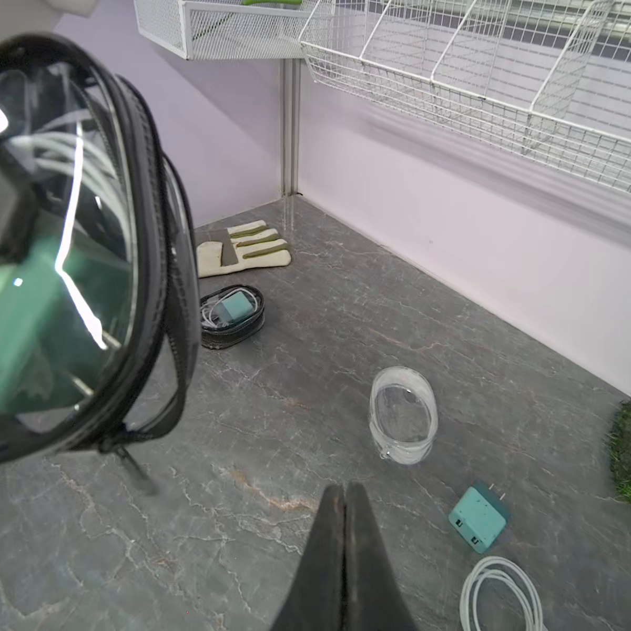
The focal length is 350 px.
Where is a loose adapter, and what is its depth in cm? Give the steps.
Position in the image: (479, 519)
Opposite edges: (461, 536), (499, 498)
Size in the image = √((499 − 461)² + (536 − 498)²) = 54 px
Actual size ≈ 5.2 cm
Depth = focal length × actual size / size in the image = 350 × 5.2 / 54 = 33.7 cm
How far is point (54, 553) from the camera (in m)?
0.306
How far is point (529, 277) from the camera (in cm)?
56.7
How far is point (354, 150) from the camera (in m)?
0.723
